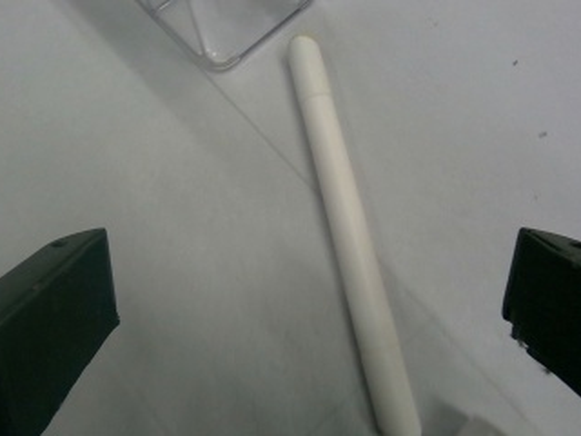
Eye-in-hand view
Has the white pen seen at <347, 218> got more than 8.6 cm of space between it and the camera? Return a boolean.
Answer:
true
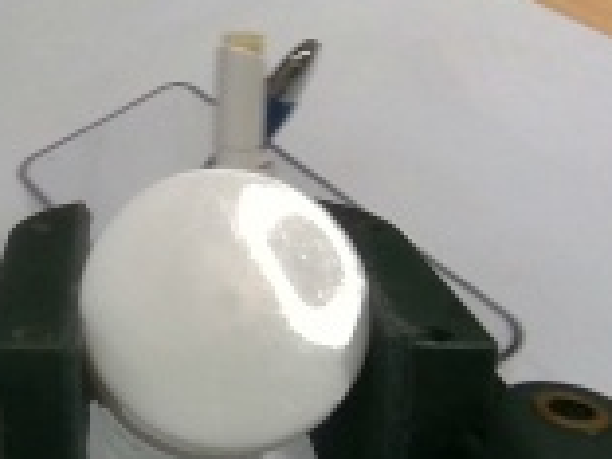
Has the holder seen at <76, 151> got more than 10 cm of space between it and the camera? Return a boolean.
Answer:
true
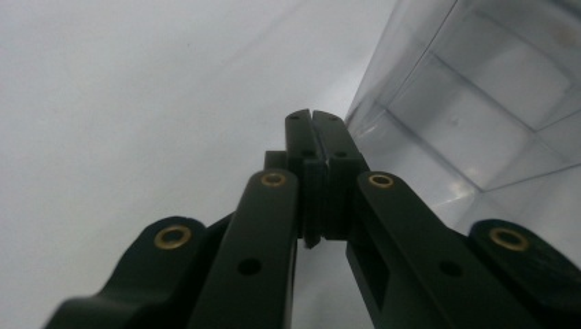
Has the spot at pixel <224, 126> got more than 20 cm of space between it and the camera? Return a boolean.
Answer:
false
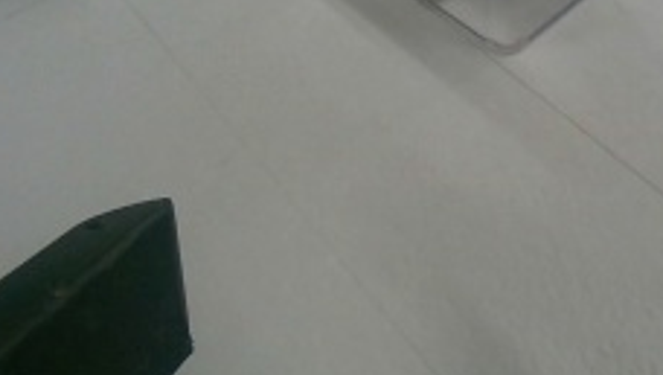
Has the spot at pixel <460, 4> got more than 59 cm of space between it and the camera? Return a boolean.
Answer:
false
